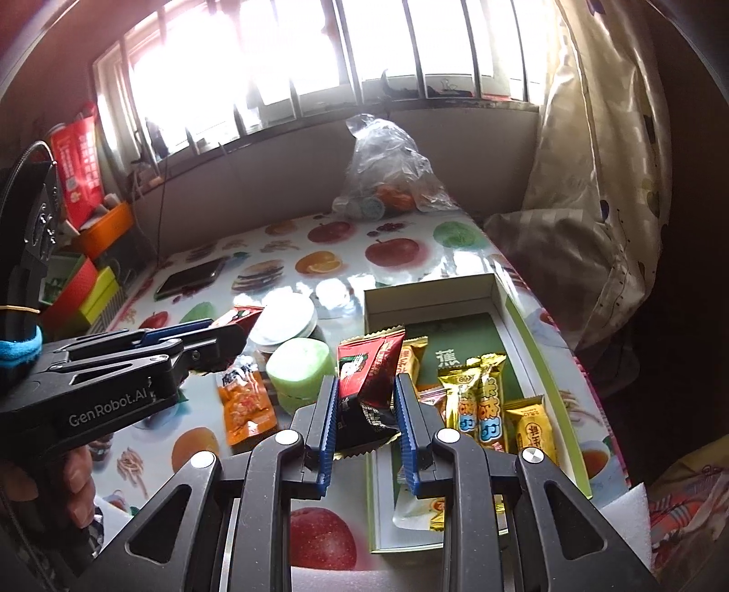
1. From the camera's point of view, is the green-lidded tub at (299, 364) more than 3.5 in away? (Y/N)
Y.
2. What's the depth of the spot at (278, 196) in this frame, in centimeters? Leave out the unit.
59.9
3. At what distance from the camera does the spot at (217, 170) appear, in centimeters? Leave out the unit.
55.0
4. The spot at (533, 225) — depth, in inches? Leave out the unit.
20.0
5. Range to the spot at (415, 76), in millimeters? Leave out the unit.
473
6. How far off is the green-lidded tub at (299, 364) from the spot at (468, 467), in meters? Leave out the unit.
0.161
